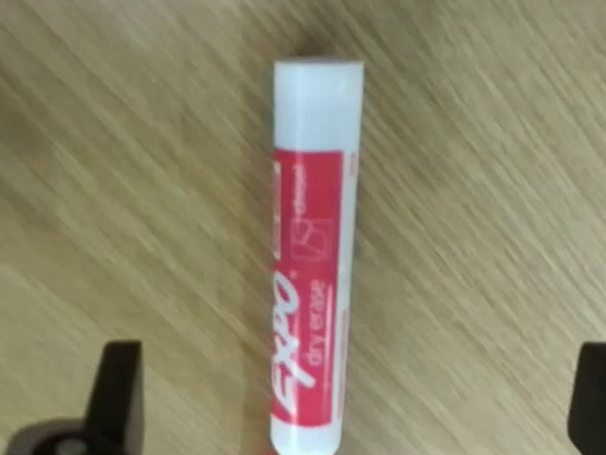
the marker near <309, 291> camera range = 17.1 cm.
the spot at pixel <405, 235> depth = 19.2 cm.
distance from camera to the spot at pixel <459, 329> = 20.1 cm.
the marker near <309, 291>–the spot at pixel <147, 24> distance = 6.6 cm.
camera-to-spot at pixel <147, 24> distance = 16.7 cm.
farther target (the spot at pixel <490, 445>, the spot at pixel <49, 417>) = The spot at pixel <490, 445>.
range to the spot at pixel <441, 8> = 18.0 cm.
